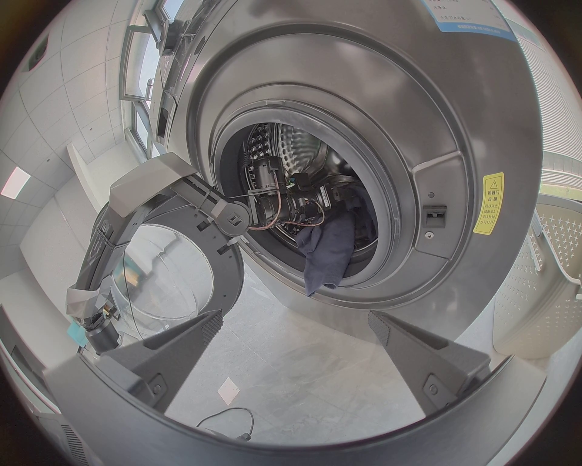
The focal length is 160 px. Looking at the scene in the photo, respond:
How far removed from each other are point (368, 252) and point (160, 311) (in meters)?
0.567

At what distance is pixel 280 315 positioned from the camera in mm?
652

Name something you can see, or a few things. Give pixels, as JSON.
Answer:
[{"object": "thin cable", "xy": [224, 411]}]

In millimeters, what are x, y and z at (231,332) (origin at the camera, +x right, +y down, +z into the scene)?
(-297, 497, 674)

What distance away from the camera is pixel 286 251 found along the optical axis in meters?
0.386

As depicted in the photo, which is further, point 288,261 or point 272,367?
point 272,367

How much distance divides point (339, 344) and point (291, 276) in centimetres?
31.1

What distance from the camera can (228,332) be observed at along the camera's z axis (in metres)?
0.682

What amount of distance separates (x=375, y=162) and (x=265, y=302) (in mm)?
790

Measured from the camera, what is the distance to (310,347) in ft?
1.568

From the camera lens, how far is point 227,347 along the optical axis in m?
0.603

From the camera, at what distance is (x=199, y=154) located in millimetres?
254

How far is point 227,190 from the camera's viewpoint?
0.288m

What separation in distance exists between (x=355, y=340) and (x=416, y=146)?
1.812 ft

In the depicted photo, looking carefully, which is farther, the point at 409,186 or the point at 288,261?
the point at 288,261

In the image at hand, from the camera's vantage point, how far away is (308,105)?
111 mm

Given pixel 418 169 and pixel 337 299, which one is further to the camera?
pixel 337 299

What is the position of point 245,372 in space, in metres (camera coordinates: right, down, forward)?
(-0.179, 0.547, 0.475)
